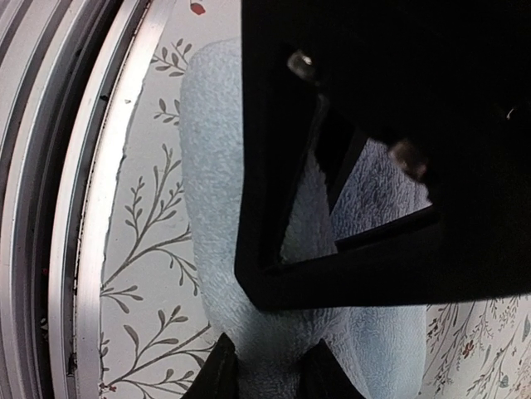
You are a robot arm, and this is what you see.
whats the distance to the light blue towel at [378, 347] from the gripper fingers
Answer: 0.056 metres
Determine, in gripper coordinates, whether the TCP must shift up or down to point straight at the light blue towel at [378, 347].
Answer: down
